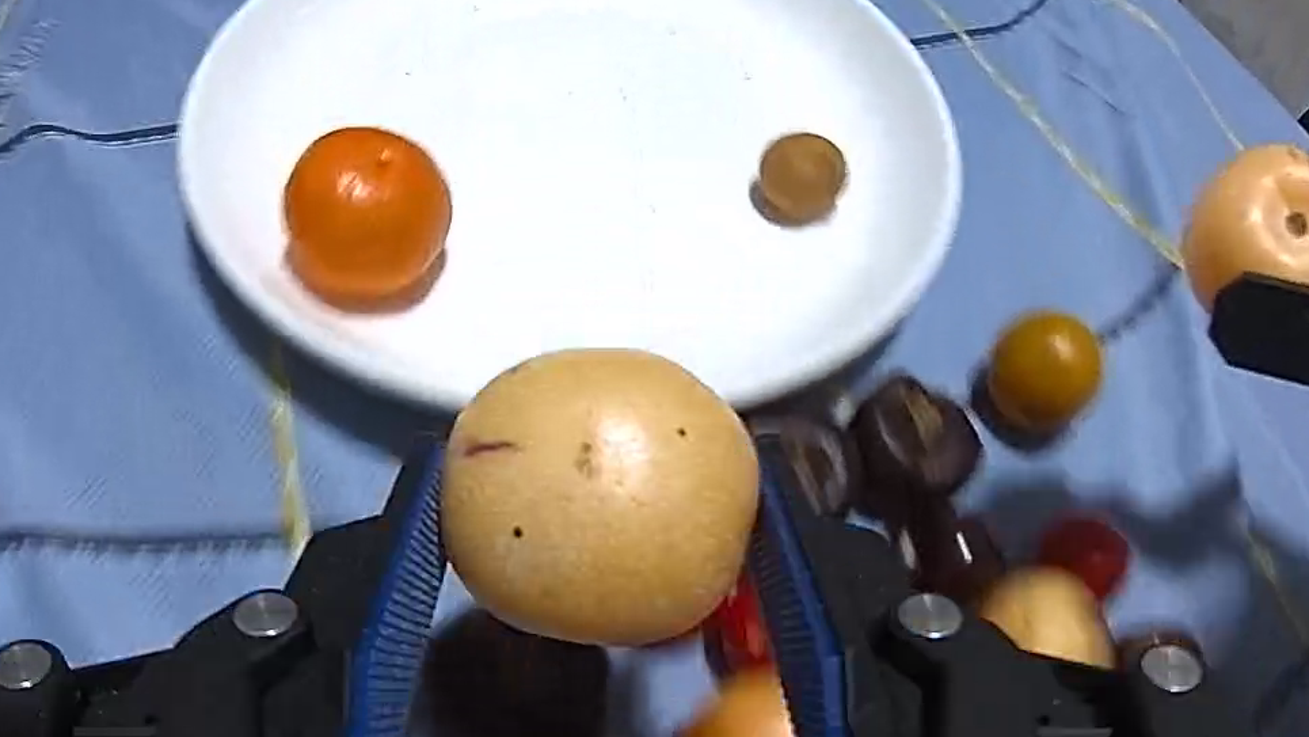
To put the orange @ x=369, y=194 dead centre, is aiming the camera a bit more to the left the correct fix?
yes
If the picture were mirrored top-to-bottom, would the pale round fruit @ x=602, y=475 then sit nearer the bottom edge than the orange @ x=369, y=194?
no
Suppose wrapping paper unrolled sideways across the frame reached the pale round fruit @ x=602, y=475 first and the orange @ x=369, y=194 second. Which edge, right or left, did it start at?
right
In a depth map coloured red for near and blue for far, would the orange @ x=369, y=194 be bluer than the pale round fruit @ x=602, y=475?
yes
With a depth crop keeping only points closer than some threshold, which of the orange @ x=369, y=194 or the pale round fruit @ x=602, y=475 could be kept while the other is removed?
the pale round fruit
